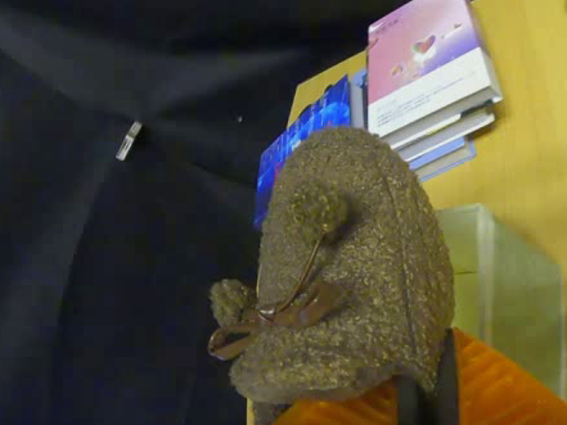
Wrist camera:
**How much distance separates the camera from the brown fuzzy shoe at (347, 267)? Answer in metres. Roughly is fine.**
0.14 m

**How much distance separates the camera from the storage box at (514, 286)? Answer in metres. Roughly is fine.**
0.24 m

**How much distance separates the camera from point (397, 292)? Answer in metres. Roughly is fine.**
0.12 m

